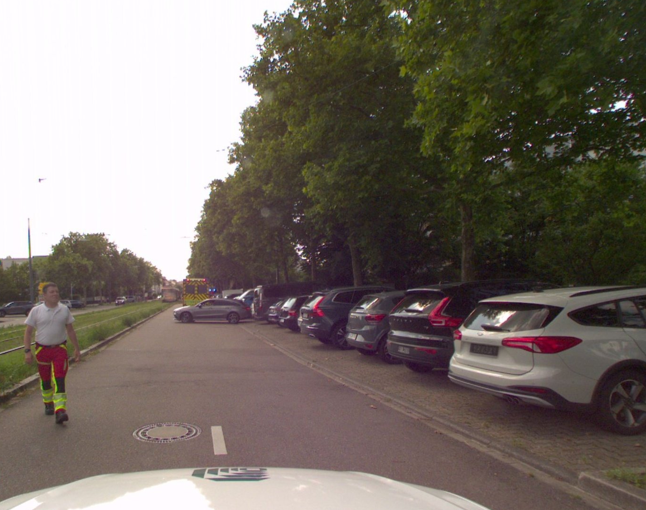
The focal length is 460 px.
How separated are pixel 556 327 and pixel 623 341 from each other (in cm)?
61

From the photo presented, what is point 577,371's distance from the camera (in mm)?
5239

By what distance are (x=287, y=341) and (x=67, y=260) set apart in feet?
175

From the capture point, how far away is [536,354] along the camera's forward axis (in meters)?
5.29

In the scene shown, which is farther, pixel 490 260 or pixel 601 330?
pixel 490 260

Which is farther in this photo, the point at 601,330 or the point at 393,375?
the point at 393,375

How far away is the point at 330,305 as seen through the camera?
496 inches

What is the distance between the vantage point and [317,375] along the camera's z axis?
8845mm

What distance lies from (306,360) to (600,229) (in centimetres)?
1645

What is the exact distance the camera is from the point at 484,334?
5815 millimetres

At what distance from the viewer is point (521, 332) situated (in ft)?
17.9

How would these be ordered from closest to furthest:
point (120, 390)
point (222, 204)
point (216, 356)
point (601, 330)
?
point (601, 330) → point (120, 390) → point (216, 356) → point (222, 204)

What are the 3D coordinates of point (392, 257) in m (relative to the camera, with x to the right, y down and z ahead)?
(4.34, 0.26, 33.53)

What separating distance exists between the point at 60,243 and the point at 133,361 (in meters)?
58.5

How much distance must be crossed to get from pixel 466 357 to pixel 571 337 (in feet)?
3.76

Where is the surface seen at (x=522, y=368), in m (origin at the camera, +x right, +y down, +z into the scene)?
(2.03, 1.21, 5.37)

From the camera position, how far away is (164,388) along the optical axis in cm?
711

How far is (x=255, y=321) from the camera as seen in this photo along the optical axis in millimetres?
26307

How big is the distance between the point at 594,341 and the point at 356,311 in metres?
5.63

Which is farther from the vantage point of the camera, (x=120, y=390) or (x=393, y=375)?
(x=393, y=375)

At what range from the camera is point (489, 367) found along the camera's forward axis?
5729 millimetres

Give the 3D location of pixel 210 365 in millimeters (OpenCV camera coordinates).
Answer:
(-2530, 2413, 9753)

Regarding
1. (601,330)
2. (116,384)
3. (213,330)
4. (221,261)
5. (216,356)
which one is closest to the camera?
(601,330)
